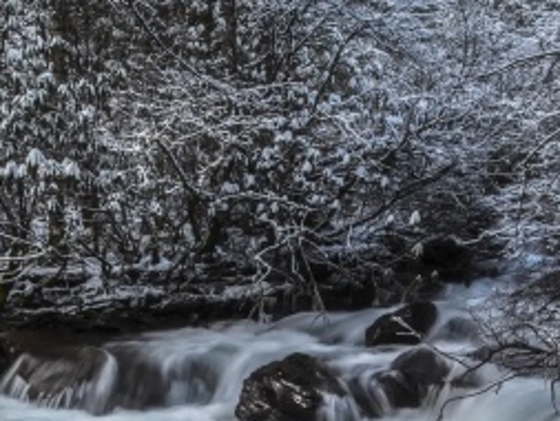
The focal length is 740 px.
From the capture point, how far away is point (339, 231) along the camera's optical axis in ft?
33.6

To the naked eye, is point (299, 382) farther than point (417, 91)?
No

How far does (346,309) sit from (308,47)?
375 cm

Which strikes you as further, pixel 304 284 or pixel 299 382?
pixel 304 284

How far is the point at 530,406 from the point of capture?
19.8ft

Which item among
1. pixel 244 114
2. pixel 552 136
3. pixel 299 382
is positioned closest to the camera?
pixel 552 136

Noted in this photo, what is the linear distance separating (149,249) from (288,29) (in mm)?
3694

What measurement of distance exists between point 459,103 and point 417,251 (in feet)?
6.86

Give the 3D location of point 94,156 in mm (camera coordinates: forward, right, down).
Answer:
(10859, -2632, -739)

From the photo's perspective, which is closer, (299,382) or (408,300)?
(299,382)

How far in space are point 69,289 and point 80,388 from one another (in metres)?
2.72

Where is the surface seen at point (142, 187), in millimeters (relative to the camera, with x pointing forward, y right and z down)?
(9945, -1789, -278)

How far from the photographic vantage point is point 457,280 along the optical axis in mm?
11815

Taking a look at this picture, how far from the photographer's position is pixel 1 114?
420 inches

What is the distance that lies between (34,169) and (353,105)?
4193mm

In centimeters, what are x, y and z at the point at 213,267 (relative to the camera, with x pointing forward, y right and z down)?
(1115, -98, 87)

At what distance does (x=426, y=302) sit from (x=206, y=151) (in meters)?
3.58

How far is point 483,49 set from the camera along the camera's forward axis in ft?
36.3

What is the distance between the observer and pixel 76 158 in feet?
35.7

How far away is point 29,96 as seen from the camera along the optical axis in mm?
10148

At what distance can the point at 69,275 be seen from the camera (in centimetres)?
1116

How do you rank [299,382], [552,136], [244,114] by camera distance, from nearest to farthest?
1. [552,136]
2. [299,382]
3. [244,114]

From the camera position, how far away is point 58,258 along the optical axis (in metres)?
10.6
